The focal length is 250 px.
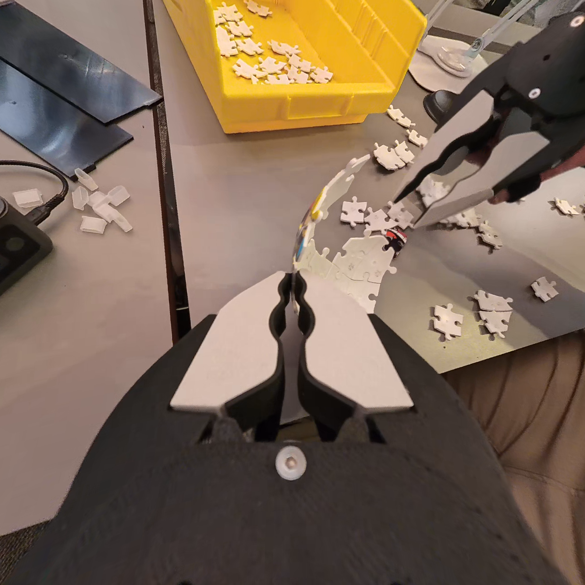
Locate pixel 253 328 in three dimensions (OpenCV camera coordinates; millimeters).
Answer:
(-14, 13, 87)

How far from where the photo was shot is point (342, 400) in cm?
6.4

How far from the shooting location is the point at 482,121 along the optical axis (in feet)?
0.66

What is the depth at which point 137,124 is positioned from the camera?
25.4cm

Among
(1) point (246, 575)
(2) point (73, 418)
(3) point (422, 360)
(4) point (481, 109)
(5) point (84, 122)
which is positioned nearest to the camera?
(1) point (246, 575)

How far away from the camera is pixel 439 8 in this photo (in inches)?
15.00

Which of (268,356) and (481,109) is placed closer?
(268,356)

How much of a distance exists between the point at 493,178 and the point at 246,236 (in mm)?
207

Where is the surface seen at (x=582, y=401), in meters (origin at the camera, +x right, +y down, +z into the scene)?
(0.323, 0.121, 0.273)

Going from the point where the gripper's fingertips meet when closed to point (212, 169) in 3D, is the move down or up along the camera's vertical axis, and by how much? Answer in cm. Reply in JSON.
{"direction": "up", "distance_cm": 11.1}

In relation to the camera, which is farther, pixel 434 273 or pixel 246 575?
pixel 434 273

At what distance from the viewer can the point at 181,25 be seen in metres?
0.27

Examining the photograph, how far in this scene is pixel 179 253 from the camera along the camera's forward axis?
0.22 m

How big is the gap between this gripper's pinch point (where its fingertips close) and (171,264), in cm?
12.8

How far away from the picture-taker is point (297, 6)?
363 millimetres

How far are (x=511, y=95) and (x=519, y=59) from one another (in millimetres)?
23

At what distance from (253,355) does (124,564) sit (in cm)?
4.7

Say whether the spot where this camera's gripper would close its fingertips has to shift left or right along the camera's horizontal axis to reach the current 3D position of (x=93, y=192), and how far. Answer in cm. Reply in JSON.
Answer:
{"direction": "left", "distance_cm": 17.6}

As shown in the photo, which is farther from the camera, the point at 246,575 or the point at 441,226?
the point at 441,226

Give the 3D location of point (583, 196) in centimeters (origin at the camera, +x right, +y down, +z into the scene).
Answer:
(46.7, -15.4, 39.4)

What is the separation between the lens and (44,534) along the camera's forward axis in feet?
0.14

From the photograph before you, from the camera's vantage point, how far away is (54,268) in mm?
186

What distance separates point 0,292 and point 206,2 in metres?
0.24

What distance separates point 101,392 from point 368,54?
431 millimetres

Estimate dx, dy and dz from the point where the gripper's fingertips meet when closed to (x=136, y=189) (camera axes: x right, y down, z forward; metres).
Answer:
(-0.144, -0.085, 0.084)

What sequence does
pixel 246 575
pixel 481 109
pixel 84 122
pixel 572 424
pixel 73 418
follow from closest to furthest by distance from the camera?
pixel 246 575 → pixel 73 418 → pixel 481 109 → pixel 84 122 → pixel 572 424

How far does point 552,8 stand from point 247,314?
292.8 centimetres
